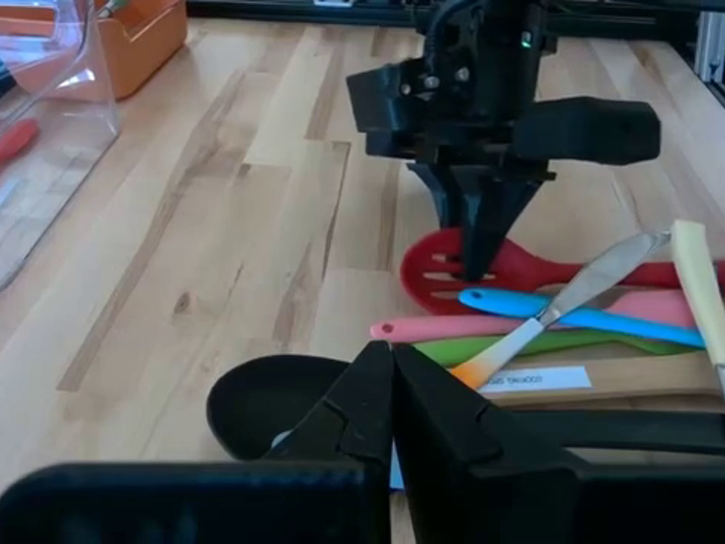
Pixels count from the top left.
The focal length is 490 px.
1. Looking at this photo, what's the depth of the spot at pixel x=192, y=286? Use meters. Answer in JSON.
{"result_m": 0.321}
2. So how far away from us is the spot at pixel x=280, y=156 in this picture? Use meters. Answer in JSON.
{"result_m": 0.435}
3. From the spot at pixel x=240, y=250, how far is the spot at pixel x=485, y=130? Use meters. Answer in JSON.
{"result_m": 0.183}
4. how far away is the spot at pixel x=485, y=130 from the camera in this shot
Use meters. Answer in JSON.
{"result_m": 0.273}
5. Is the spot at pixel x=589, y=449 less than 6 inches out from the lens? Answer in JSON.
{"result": false}
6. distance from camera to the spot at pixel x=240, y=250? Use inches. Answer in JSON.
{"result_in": 13.7}
